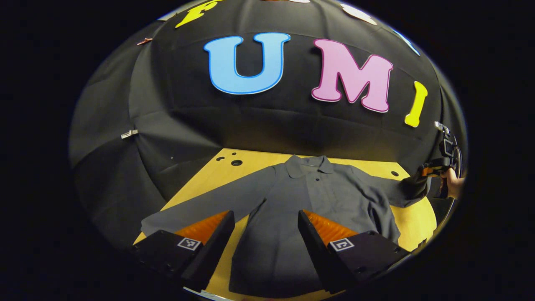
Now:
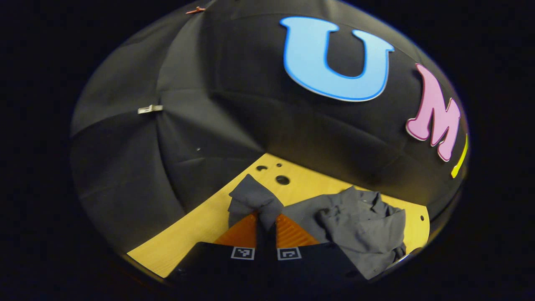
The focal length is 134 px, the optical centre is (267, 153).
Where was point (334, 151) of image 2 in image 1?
[266, 131]
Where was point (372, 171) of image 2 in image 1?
[306, 137]
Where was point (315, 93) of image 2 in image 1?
[235, 94]
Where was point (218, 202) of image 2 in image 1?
[193, 187]
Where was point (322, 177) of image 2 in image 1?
[270, 154]
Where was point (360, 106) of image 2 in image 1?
[269, 93]
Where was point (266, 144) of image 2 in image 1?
[220, 141]
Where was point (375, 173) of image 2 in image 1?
[309, 138]
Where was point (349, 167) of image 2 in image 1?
[285, 140]
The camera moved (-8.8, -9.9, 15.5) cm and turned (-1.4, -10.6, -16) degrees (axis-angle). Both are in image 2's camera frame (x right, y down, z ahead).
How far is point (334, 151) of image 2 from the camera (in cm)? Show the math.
In image 1: (266, 131)
Lens distortion: too large to triangulate
Depth by eye ≈ 40.6 cm
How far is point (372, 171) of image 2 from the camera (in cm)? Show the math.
In image 1: (306, 137)
Lens distortion: too large to triangulate
Depth by eye ≈ 36.5 cm
